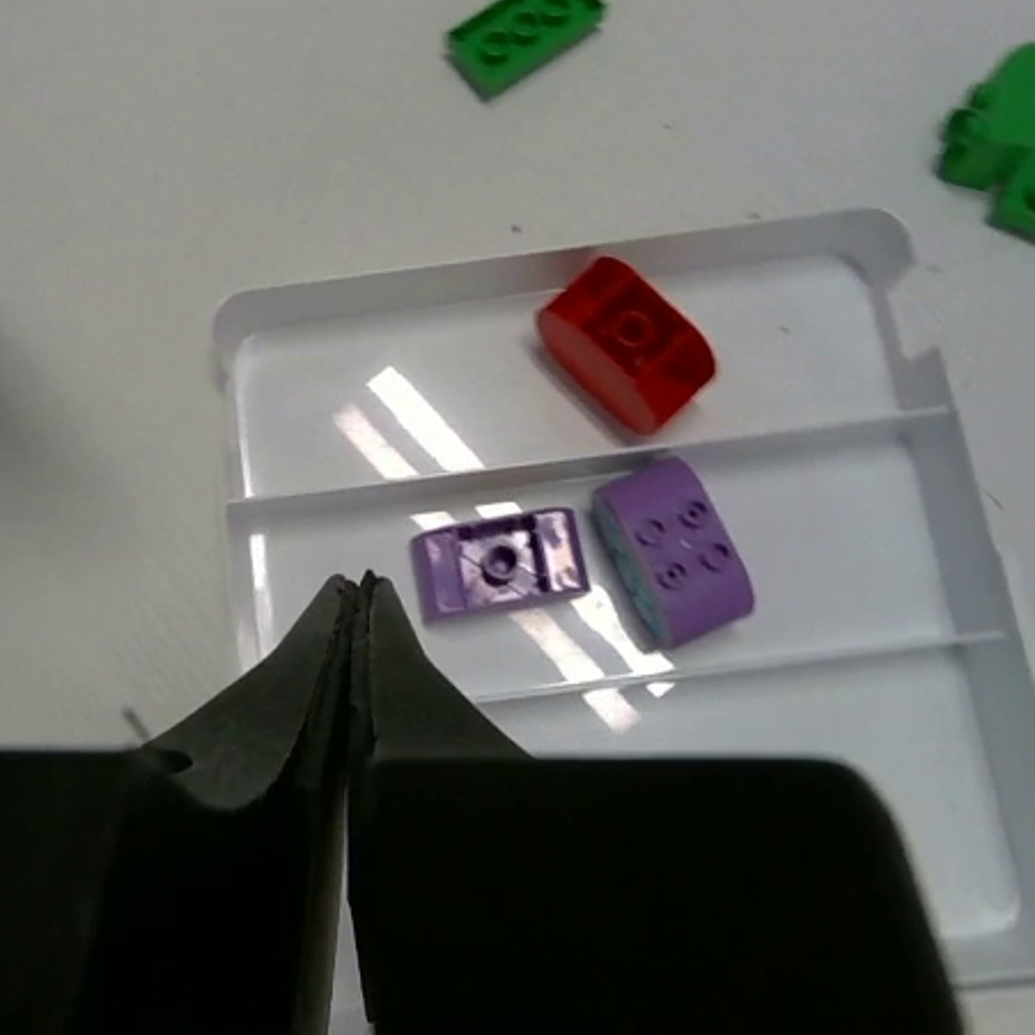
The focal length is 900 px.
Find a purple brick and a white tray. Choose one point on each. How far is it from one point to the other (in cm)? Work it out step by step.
Purple brick: at (664, 535), depth ≈ 30.4 cm
White tray: at (400, 405), depth ≈ 36.2 cm
Offset in the image plane ≈ 10.2 cm
Depth offset = 36.2 - 30.4 = 5.8 cm
Total distance = √(offset in the image plane² + depth offset²) = √(10.2² + 5.8²) = 11.7 cm
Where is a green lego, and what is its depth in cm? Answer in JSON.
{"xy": [517, 35], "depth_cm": 38.4}
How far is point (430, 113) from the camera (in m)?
0.39
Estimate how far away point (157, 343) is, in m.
0.38
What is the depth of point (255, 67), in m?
0.40
